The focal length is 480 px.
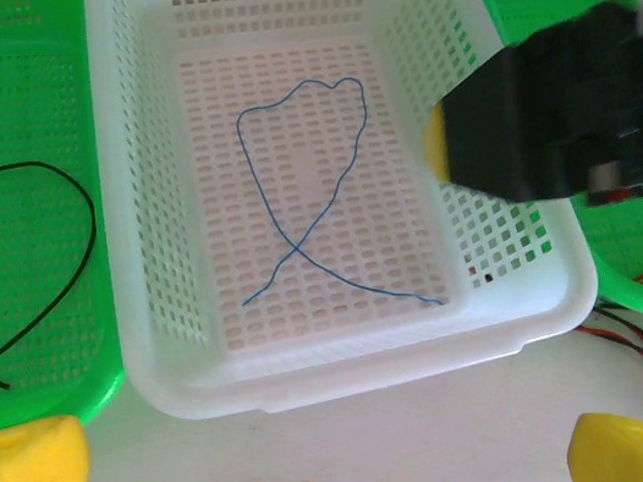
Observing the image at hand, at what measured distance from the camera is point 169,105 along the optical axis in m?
0.389

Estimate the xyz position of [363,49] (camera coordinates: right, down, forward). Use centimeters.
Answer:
(3.9, -17.5, 44.7)

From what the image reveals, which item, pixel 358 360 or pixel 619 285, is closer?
pixel 358 360

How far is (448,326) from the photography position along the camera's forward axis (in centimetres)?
35.8

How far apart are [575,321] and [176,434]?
0.842 ft

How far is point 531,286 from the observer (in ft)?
1.001

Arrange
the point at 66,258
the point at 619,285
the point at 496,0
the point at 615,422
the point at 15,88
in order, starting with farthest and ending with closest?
the point at 496,0, the point at 15,88, the point at 66,258, the point at 619,285, the point at 615,422

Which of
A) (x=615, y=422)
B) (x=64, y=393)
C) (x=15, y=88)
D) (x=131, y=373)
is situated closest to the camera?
(x=615, y=422)

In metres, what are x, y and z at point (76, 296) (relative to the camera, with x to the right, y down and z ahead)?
(-0.173, 0.039, 0.336)

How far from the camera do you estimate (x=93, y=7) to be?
0.305 metres

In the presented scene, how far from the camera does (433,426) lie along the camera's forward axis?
335 millimetres

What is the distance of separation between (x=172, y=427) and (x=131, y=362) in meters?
0.110

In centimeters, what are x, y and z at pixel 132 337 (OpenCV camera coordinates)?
(-9.2, 4.7, 23.2)

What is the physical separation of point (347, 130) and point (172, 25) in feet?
0.553

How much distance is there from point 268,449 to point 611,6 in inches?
11.71

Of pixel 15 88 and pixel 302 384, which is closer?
pixel 302 384

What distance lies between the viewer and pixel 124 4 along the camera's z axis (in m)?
0.341

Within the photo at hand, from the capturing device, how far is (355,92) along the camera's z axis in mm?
428

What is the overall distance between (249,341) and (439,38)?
10.56 inches

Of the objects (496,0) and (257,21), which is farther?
(496,0)

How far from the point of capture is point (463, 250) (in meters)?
0.365

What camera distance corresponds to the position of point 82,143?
38.1cm

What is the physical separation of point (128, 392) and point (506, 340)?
0.244 metres
